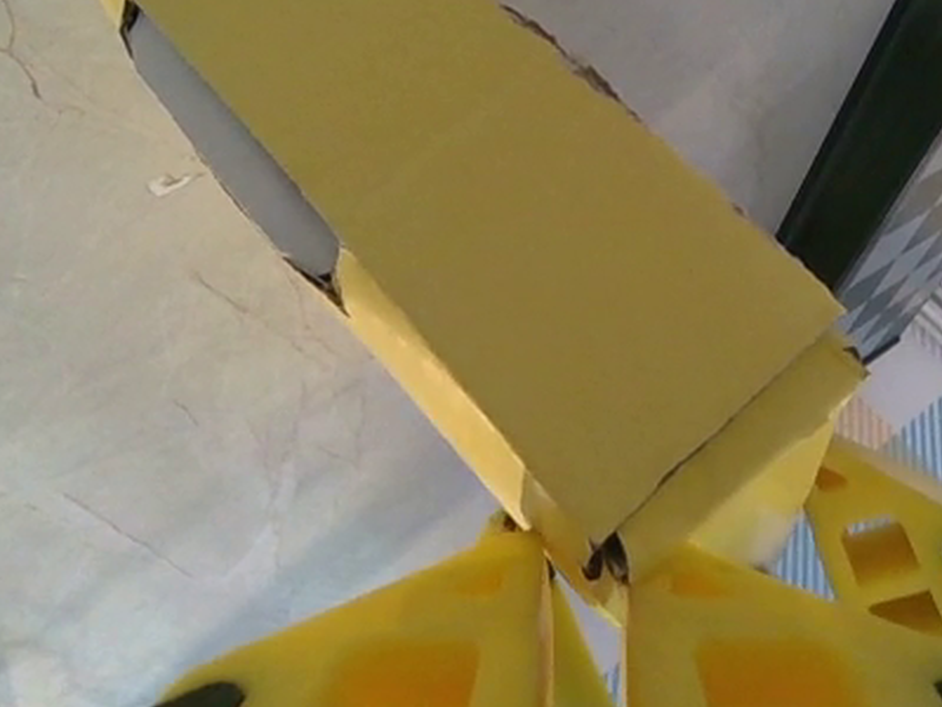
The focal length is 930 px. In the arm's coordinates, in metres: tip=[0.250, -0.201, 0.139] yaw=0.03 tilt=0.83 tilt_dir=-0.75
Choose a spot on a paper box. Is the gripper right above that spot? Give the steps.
Paper box: pixel (427, 170)
Where the gripper would land: (525, 507)
Offset right in the image ≈ 0.011 m, ignoring height (the point only appears left of the landing spot because of the viewpoint)
Offset up in the image ≈ 0.018 m
Image right, in the arm's axes = (cos(yaw), sin(yaw)) = (cos(0.03), sin(0.03)) = (1.000, 0.030)
Image up, in the arm's axes = (-sin(yaw), cos(yaw)) = (-0.030, 1.000)
Move = offset right × image right + offset up × image up = 0.011 × (1.000, 0.030) + 0.018 × (-0.030, 1.000) = (0.010, 0.018) m
New position = tip + move = (0.250, -0.201) + (0.010, 0.018) = (0.260, -0.183) m
Distance to move = √(0.010² + 0.018²) = 0.021 m
Lined up (within 0.02 m)? 0.021 ≥ 0.02, so no
